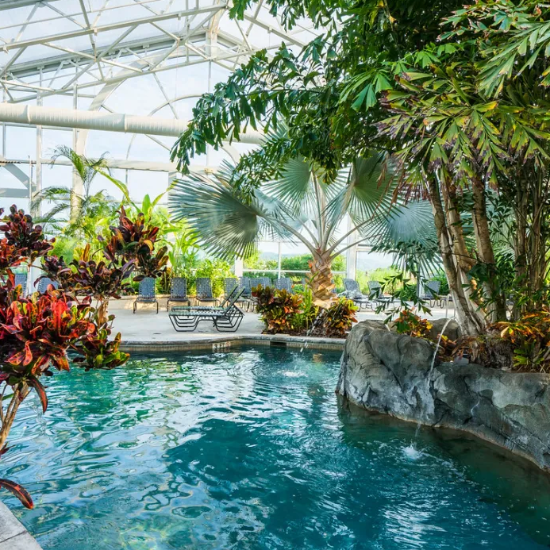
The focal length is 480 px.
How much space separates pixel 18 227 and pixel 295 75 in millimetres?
2873

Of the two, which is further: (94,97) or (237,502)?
(94,97)

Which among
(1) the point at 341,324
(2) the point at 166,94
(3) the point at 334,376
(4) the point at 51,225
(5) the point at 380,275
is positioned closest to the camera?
(3) the point at 334,376

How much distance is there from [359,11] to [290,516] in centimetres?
319

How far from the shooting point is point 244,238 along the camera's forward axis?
777cm

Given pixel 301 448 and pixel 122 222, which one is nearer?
pixel 122 222

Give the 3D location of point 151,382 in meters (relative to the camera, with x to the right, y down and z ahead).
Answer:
(-1.43, 1.24, 5.56)

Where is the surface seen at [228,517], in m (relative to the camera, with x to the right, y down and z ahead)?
(-0.26, 1.37, 2.69)

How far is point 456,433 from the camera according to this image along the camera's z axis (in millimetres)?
4223

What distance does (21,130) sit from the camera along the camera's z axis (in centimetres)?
1390

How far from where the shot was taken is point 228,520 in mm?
2667

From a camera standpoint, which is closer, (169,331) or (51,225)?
(169,331)

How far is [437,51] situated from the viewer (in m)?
2.44

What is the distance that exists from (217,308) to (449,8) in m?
6.97

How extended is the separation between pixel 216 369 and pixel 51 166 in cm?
1083

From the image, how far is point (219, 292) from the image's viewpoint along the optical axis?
1392cm

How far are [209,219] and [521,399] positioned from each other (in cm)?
501

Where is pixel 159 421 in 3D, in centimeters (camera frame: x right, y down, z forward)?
(-103, 130, 425)

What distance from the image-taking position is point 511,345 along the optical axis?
4.19 metres

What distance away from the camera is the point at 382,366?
4.81 meters

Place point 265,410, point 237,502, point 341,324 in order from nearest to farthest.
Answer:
point 237,502 → point 265,410 → point 341,324

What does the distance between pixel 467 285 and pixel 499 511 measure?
205 cm

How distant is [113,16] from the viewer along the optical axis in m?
10.9
